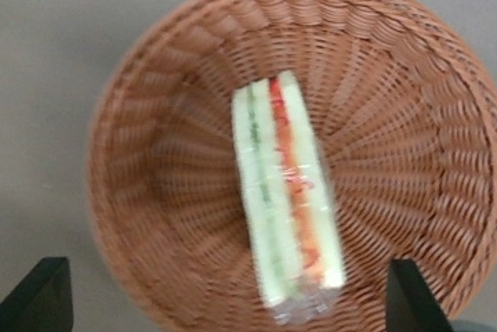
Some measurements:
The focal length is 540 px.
the sandwich physical width = 54mm
approx. length of the sandwich = 154mm
the basket at column 434, row 170 to the sandwich at column 289, row 195 dist = 140mm
